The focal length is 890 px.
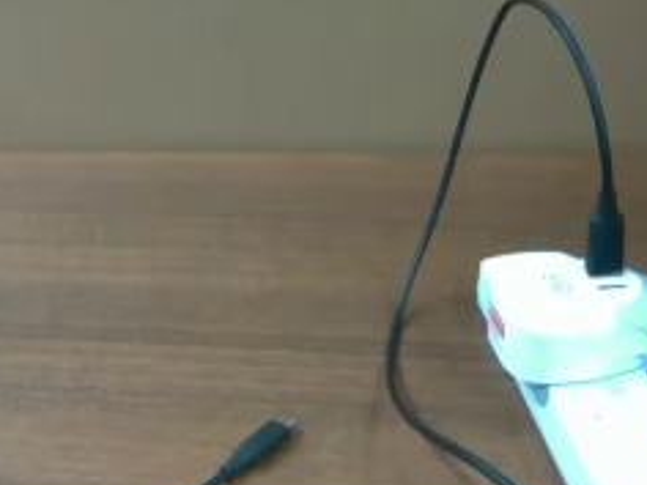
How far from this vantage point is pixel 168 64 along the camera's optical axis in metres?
0.614

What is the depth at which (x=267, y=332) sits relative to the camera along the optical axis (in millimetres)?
441

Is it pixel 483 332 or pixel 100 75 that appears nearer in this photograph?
pixel 483 332

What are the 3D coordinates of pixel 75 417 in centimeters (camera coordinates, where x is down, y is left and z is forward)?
(7.6, 10.8, 38.7)

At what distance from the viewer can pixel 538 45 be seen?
595 millimetres

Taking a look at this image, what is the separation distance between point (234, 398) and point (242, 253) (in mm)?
128

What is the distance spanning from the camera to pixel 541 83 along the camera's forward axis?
60.8 centimetres

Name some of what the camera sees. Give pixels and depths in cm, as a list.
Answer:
- socket (629, 426): 34.1 cm
- connector (270, 439): 36.8 cm

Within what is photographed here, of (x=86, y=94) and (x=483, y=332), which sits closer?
(x=483, y=332)

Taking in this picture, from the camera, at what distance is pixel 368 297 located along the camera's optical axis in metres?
0.466

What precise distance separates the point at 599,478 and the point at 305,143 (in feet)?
1.203

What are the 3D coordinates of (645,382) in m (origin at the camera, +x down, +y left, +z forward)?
(0.054, -0.126, 0.361)

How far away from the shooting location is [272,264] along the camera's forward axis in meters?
0.496

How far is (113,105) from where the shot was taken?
631mm

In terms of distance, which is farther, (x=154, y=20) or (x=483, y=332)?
(x=154, y=20)

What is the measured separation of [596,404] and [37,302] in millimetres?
282

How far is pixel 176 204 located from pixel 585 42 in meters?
0.290

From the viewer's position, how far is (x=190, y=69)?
61.5 centimetres
